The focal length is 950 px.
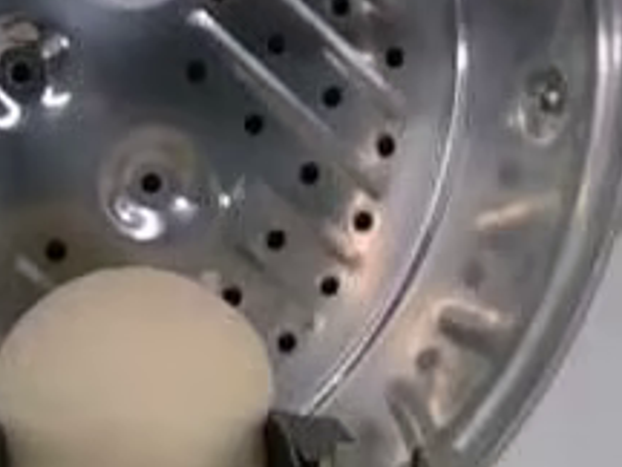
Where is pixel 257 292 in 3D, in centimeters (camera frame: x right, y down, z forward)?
(-1.7, 1.8, 29.4)

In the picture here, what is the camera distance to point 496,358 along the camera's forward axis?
10.53 inches

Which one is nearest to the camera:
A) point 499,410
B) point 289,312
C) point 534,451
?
point 499,410

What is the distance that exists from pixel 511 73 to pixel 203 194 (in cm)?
9.5

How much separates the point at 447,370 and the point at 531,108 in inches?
3.03

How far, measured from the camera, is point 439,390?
0.279 meters

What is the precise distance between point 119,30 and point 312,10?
0.059 metres

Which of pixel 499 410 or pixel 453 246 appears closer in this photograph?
pixel 499 410

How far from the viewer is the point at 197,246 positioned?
11.29 inches

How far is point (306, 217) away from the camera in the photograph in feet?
0.975

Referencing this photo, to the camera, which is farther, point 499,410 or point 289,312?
point 289,312

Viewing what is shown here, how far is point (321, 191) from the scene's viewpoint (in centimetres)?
29.7

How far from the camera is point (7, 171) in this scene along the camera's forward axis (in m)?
0.261

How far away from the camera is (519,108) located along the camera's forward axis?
290 mm

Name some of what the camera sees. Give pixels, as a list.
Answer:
- baozi [128,399]

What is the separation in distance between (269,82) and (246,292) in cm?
6.4

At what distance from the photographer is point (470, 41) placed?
0.300 meters

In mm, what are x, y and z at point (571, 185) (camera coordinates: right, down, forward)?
(65, -12, 267)
